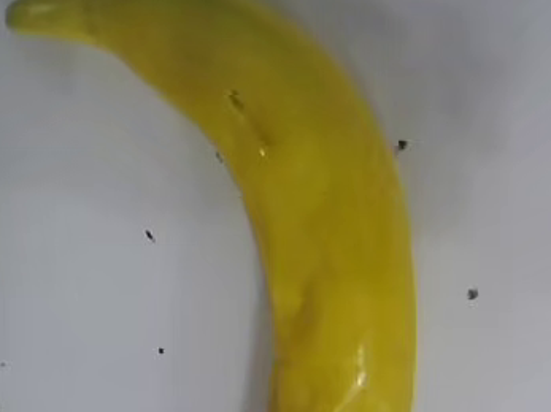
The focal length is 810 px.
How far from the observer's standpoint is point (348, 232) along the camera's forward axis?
186 mm

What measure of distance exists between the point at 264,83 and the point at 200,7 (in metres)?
0.025

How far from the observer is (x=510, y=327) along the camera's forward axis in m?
0.213

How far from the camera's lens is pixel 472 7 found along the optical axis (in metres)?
0.211

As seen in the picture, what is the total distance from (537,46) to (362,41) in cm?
4.4

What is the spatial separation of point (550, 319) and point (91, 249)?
0.124 m

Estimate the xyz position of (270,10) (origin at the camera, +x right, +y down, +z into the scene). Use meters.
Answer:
(-0.001, -0.048, 0.202)

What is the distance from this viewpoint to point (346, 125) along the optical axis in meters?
0.191

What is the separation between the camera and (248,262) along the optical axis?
0.719ft

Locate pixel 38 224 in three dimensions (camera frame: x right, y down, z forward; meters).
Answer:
(-0.064, 0.005, 0.225)

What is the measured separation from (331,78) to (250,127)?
0.024 metres

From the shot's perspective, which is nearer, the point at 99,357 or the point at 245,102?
the point at 245,102

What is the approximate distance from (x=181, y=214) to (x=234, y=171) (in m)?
0.034

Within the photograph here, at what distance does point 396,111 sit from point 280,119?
41mm

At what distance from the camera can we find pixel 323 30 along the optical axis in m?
0.215

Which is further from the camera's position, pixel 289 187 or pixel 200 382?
pixel 200 382

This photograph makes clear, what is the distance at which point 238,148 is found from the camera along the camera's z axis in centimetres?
19.0

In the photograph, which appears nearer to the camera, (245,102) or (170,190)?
(245,102)

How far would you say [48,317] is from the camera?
0.740 ft

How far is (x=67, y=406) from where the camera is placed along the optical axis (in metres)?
0.226

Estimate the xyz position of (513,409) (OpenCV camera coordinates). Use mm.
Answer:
(64, 54, 213)
